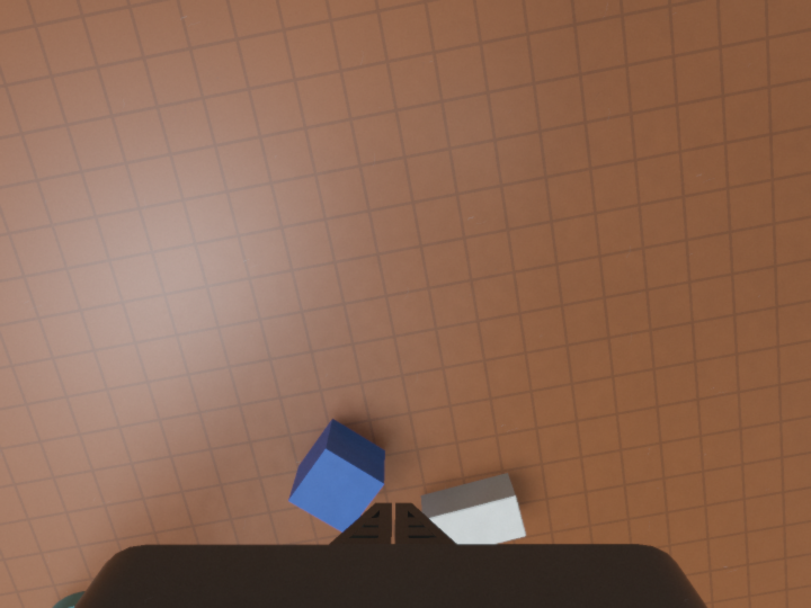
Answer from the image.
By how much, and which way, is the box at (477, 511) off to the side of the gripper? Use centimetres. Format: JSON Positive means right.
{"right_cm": 5.8}
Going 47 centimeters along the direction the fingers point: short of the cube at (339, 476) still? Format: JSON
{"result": false}
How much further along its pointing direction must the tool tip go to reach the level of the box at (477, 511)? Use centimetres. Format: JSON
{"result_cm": 23.9}
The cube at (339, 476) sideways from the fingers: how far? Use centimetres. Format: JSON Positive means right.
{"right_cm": -3.7}
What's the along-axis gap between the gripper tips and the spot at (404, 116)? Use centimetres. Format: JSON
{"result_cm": 26.9}
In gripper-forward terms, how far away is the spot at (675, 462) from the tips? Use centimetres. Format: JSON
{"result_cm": 27.2}
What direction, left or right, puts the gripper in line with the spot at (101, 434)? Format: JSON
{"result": "left"}
